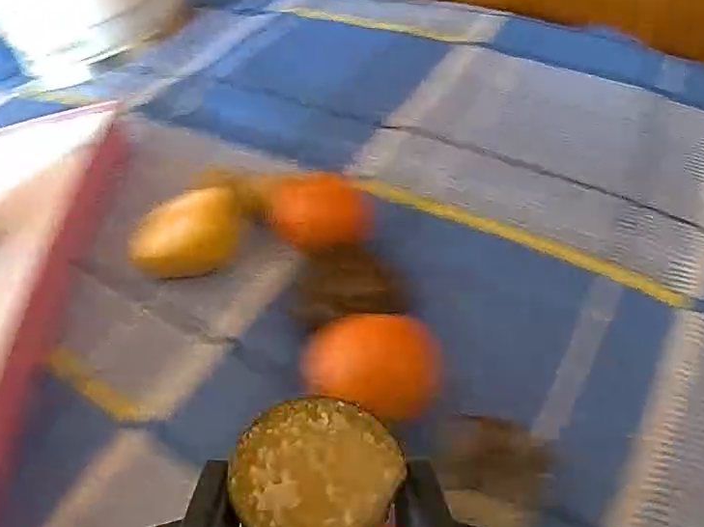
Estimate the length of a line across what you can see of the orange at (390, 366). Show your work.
Actual span ≈ 4.6 cm
Endpoints: (312, 336), (439, 386)
Apparent span = √((439 − 312)² + (386 − 336)²) = 136 px
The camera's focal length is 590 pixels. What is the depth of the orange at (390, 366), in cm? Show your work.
Depth = focal length × actual span ÷ apparent span = 590 × 4.6 ÷ 136 = 20.0 cm
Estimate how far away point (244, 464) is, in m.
0.107
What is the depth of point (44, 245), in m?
0.252
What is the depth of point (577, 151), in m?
0.280
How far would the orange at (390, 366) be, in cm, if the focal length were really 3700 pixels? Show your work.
Depth = focal length × actual span ÷ apparent span = 3700 × 4.6 ÷ 136 = 125.1 cm
